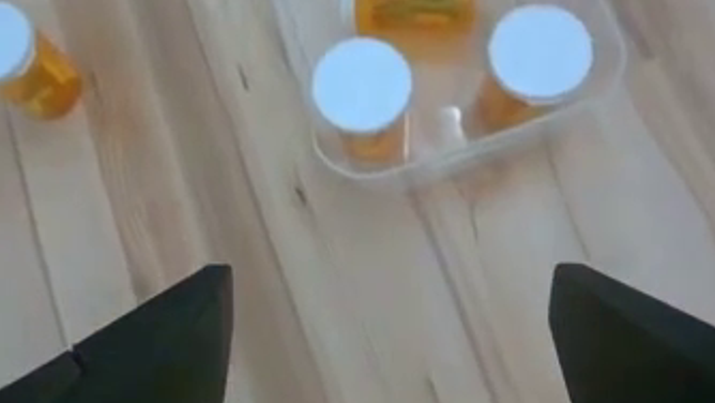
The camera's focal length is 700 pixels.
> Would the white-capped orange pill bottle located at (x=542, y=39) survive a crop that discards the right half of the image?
no
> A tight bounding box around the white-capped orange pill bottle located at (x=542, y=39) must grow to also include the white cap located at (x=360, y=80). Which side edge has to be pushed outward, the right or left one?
left
